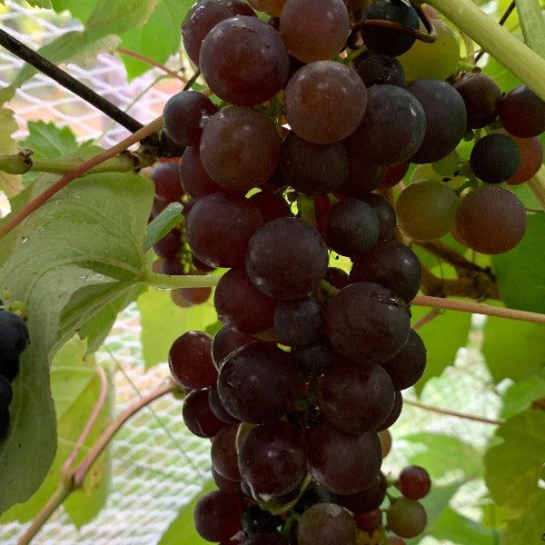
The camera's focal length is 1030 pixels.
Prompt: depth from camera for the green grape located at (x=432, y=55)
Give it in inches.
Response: 10.0 in

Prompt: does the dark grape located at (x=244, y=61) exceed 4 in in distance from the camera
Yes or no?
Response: yes

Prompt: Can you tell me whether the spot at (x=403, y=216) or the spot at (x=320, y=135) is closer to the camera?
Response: the spot at (x=320, y=135)

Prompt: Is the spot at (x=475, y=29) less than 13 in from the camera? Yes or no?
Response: yes

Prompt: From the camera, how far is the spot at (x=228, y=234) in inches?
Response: 9.1 in

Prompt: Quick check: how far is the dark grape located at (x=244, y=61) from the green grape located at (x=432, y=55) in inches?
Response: 2.2 in

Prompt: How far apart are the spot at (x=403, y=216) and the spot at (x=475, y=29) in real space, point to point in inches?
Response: 2.5 in

